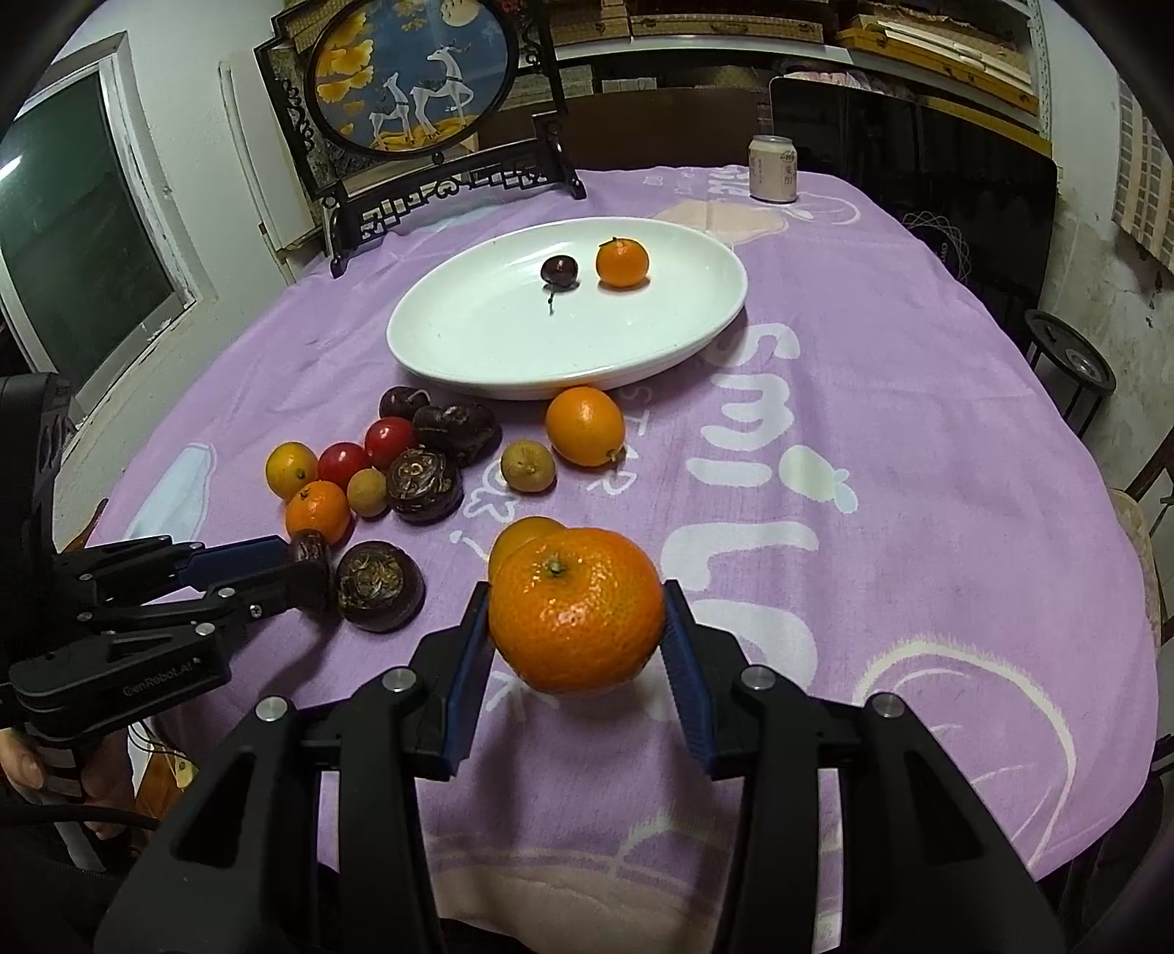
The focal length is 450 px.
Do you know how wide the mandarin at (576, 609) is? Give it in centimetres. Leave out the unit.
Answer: 4.1
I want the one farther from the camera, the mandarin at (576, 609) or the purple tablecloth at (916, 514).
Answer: purple tablecloth
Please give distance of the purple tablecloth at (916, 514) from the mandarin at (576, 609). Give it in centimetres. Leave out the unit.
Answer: 16.9
